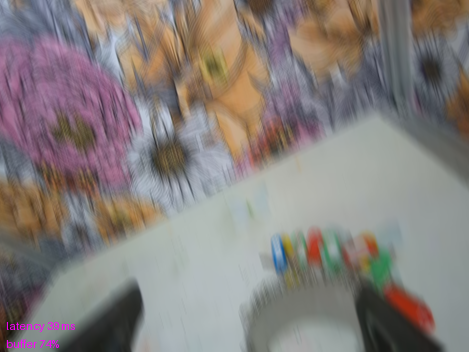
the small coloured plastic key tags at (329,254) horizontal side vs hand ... right
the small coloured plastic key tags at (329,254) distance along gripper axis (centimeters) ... 17.1
